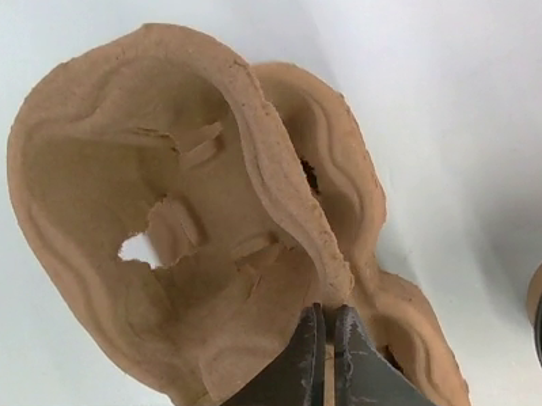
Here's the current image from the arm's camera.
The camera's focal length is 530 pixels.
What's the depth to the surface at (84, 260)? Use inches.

6.8 in

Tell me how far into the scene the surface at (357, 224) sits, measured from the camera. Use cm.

21.9 cm

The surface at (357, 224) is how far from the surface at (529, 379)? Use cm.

17.2 cm

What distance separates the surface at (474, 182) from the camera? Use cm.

30.4 cm

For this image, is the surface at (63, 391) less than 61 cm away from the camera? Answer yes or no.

Yes

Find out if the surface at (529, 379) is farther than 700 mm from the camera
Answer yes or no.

No

